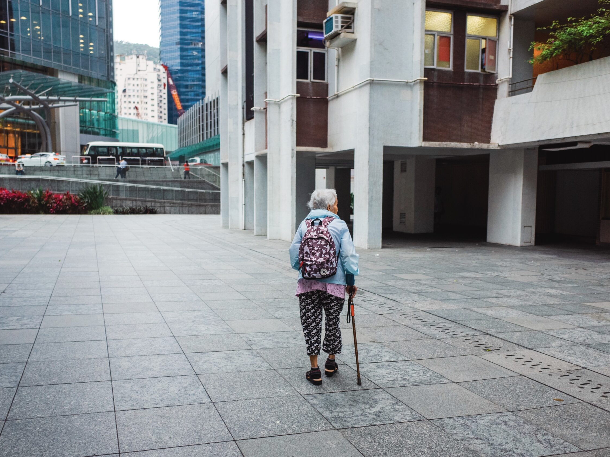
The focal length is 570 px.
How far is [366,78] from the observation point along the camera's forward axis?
1560cm

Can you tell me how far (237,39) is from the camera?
2312cm

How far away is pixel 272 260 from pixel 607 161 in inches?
398

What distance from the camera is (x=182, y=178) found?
143 ft

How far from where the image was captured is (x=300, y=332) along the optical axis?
255 inches

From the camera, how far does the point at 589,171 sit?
19137 millimetres

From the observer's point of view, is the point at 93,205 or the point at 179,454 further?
the point at 93,205

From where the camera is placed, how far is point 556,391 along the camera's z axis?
4576 millimetres

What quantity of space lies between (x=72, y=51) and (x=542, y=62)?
5746 centimetres

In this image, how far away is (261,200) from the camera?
21.4 m

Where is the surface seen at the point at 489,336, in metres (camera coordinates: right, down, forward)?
(2.06, 1.20, 6.29)

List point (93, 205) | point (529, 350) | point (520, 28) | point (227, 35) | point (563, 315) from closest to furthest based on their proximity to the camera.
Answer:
point (529, 350)
point (563, 315)
point (520, 28)
point (227, 35)
point (93, 205)

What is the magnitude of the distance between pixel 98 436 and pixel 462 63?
15080 millimetres

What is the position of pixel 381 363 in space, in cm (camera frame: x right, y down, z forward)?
(72, 127, 533)

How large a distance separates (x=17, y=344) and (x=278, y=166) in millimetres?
13626

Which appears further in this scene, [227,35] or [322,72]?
[227,35]

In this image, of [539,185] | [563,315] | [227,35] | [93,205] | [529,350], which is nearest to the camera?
[529,350]

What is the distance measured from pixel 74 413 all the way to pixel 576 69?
1335 cm

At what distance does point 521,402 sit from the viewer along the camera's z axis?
4.36 m

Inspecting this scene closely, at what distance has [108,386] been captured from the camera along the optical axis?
183 inches

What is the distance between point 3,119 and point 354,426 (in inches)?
2572

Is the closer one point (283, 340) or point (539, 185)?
point (283, 340)

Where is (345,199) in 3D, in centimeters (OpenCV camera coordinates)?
(198, -139, 2747)
